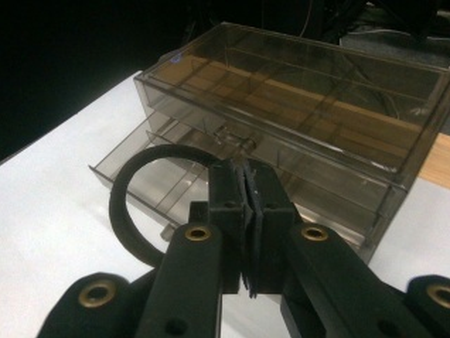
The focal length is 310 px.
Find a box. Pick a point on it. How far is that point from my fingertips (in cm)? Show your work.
Where the fingertips would meet: pixel (231, 187), depth: about 11.2 cm
Box: pixel (334, 109), depth: about 30.9 cm
Ahead = object depth - fingertip depth = 30.9 - 11.2 = 19.7 cm
Right of the fingertips: about 11.9 cm
Down from the fingertips: about -6.7 cm
Distance = sqrt(ahead^2 + right^2 + down^2) = sqrt(19.7^2 + 11.9^2 + (-6.7)^2) = 24.0 cm
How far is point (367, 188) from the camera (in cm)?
18.5
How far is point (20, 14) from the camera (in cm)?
116.0
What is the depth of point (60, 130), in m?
0.424
